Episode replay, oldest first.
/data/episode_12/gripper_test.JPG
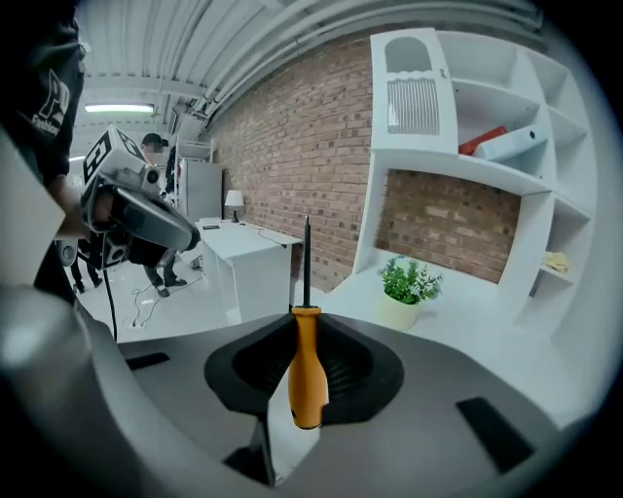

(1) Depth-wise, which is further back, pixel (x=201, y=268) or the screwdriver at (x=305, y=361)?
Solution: pixel (x=201, y=268)
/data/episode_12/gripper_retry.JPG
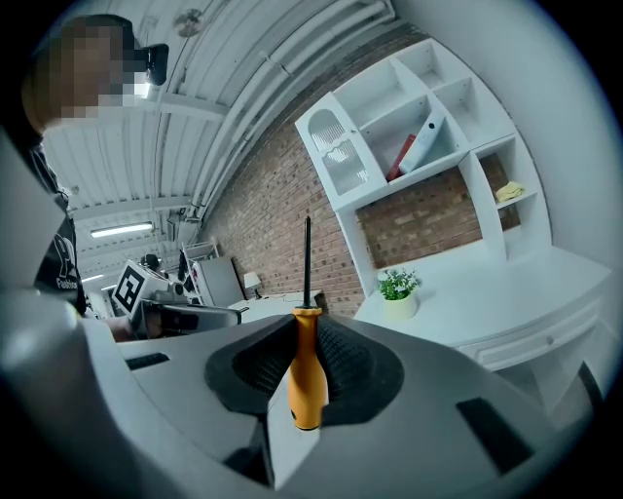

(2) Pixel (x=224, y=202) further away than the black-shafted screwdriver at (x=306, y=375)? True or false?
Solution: true
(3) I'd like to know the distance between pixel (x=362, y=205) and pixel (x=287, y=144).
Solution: 975 millimeters
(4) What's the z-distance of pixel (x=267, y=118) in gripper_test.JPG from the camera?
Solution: 1187 millimeters
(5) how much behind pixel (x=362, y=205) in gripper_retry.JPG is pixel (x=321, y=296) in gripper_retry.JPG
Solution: 462 millimeters
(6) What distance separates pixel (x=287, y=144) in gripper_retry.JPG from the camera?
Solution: 1256 millimeters
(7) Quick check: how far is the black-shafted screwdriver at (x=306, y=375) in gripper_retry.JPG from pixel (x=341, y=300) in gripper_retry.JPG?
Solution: 1213 millimeters
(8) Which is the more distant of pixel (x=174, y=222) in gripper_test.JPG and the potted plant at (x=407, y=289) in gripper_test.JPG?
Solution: the potted plant at (x=407, y=289) in gripper_test.JPG
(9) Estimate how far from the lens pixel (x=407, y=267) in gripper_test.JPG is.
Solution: 306 millimeters
